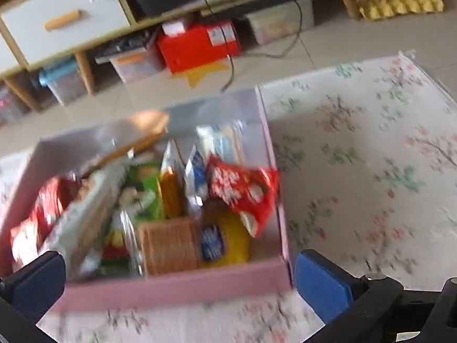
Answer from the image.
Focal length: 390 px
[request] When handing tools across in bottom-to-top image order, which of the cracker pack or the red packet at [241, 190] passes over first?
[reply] the cracker pack
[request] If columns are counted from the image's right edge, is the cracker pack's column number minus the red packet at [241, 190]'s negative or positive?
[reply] positive
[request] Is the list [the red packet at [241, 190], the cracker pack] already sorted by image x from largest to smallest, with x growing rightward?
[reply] yes
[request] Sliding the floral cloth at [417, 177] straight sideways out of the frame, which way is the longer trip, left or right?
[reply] left
